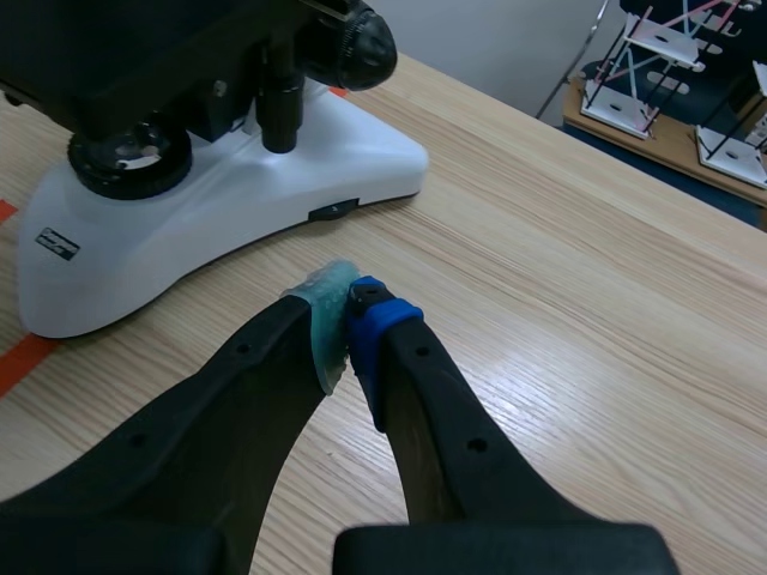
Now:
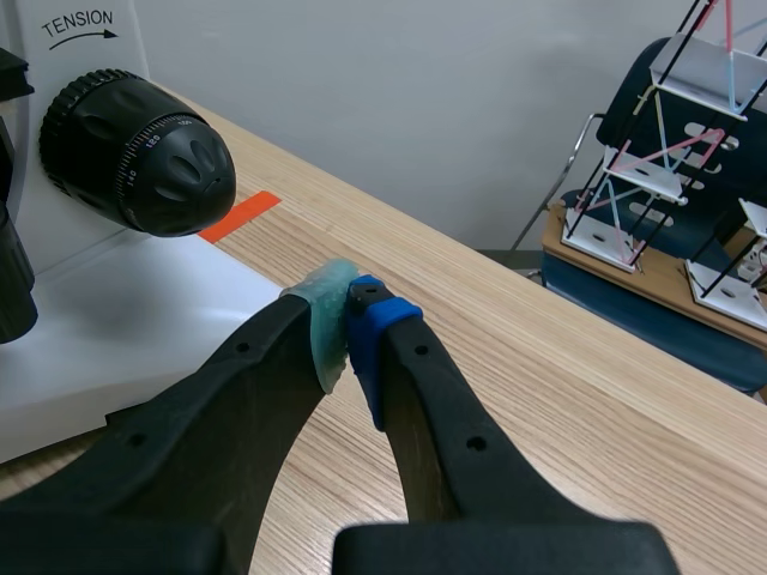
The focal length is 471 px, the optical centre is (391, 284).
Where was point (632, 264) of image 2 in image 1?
[645, 130]
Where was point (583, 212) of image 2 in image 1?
[602, 83]
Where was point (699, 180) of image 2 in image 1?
[716, 44]
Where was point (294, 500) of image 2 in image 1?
[424, 262]
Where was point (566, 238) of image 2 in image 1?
[585, 109]
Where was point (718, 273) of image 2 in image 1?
[724, 136]
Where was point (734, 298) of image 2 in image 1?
[736, 160]
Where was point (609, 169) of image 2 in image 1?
[630, 37]
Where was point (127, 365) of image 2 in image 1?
[326, 178]
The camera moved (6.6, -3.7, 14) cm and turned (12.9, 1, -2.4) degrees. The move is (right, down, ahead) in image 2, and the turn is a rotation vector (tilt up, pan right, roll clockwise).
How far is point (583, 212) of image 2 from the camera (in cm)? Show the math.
Same point in image 1: (602, 83)
Lens distortion: small
Without the rotation = (602, 83) rotated by (-12.9, -1, 2.4) degrees = (585, 208)
Shift in y = 208 − 212 = -4 px, too small to triangulate
Depth ≈ 100.2 cm
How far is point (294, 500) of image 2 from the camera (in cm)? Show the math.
Same point in image 1: (424, 262)
Lens distortion: small
Without the rotation = (424, 262) rotated by (-12.9, -1, 2.4) degrees = (415, 370)
Shift in y = 370 − 500 = -130 px
Pixels from centre = 370 − 284 = 86 px
Depth = (focal length × move down − pixels from centre × move ahead) ÷ shift = (471 × (-3.7) − 86 × 14) ÷ (-130) = (-1742.7 − 1204) ÷ (-130) = -2946.7 ÷ (-130) = 22.7 cm
